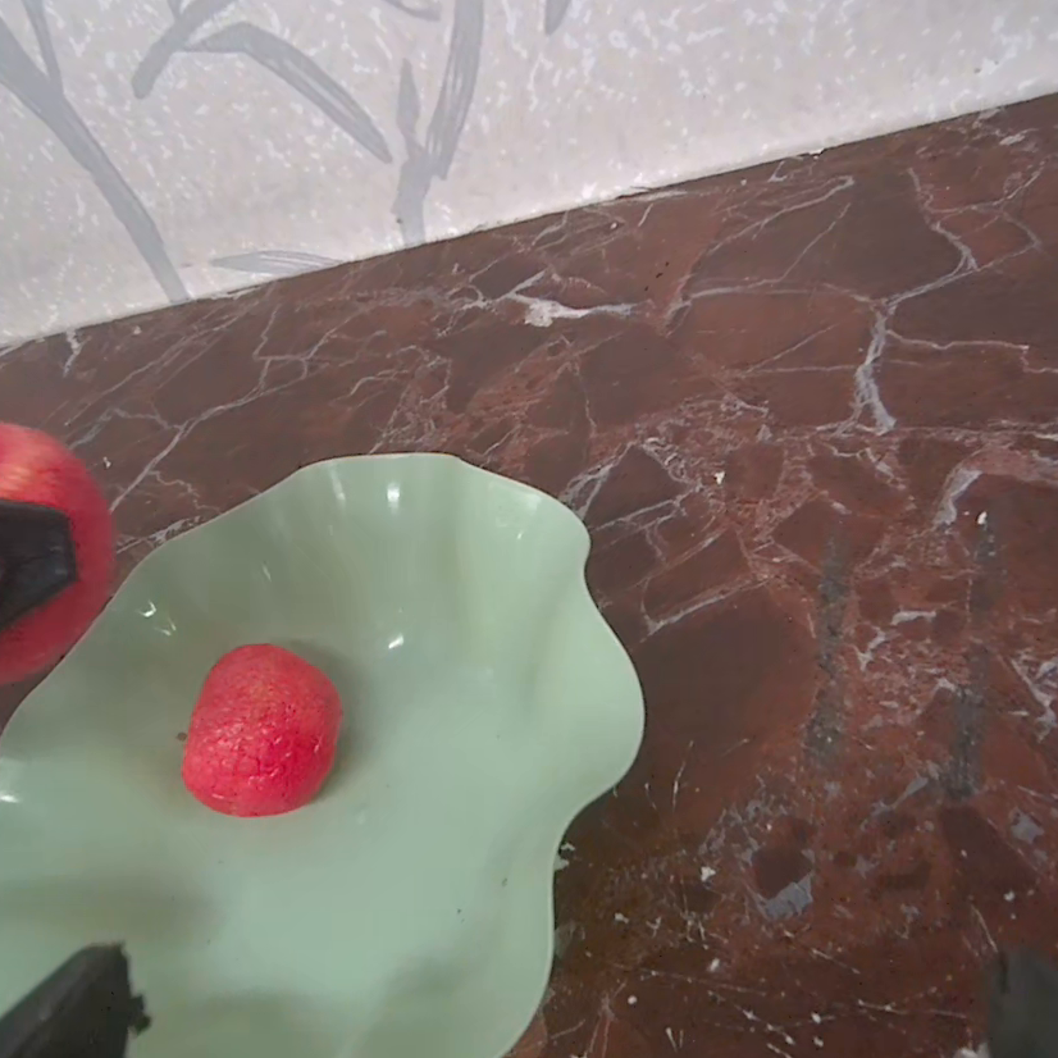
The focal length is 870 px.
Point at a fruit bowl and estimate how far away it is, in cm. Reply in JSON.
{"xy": [334, 940], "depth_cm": 28.5}
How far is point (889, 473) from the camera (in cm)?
34.8
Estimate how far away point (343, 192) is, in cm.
61.1
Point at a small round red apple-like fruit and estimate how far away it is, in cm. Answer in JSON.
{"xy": [265, 710], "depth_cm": 29.7}
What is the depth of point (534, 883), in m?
0.219
